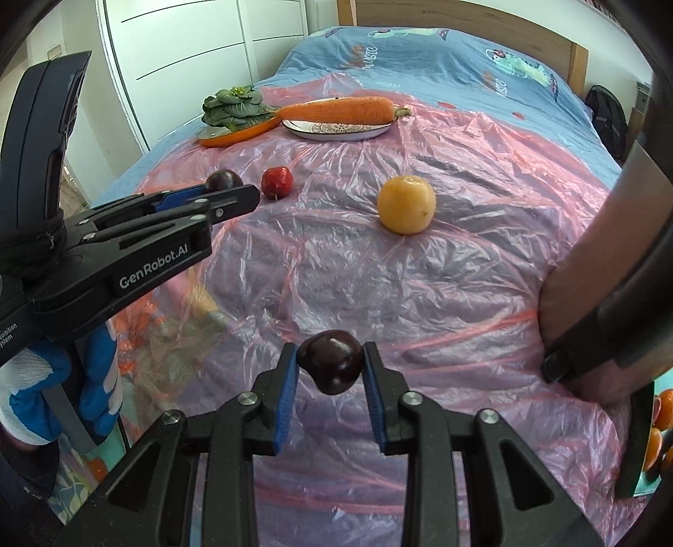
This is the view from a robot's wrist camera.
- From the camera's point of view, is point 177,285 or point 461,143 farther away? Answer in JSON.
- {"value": "point 461,143"}
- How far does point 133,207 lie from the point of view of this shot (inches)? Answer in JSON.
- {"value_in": 4.8}
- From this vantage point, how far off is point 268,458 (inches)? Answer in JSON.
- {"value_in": 4.7}
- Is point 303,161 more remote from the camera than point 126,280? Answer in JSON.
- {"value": true}
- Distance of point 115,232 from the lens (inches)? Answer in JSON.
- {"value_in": 3.2}
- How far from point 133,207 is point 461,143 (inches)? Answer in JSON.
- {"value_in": 15.0}
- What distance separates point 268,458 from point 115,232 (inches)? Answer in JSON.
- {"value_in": 5.5}
